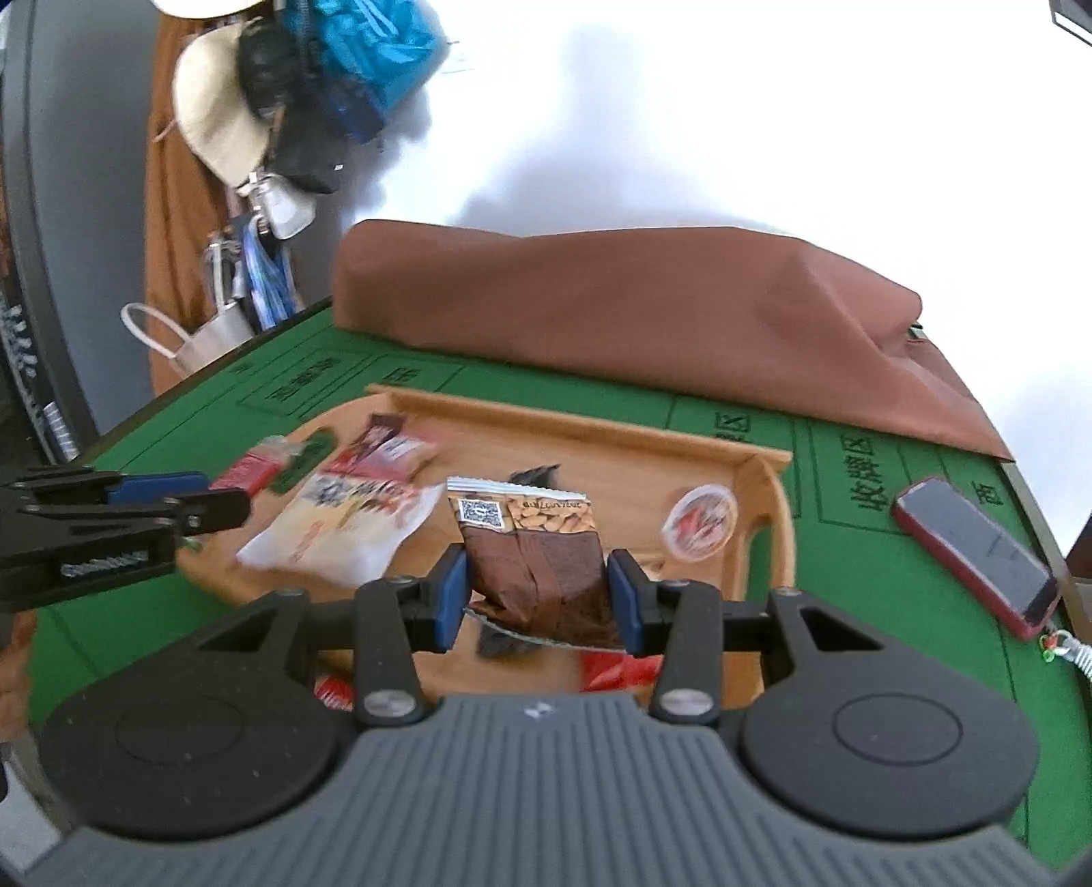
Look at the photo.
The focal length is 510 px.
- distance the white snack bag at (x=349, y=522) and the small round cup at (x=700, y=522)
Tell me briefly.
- That's roughly 21.2 centimeters.
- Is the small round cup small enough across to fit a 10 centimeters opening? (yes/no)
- yes
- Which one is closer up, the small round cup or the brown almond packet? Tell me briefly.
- The brown almond packet.
